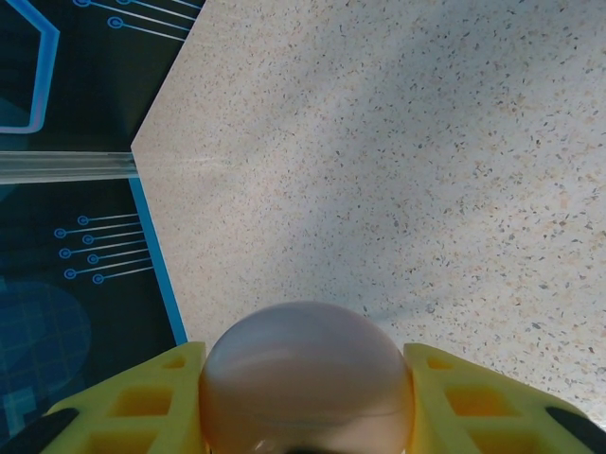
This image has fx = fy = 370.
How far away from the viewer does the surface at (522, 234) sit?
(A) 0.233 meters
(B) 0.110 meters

(A) 0.233 meters

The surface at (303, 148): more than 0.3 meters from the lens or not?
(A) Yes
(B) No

(A) Yes

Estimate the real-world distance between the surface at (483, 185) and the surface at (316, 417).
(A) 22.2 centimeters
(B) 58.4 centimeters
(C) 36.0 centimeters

(A) 22.2 centimeters

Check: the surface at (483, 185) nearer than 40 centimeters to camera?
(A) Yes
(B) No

(A) Yes

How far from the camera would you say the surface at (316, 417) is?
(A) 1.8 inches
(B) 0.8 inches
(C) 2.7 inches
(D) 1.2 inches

(C) 2.7 inches

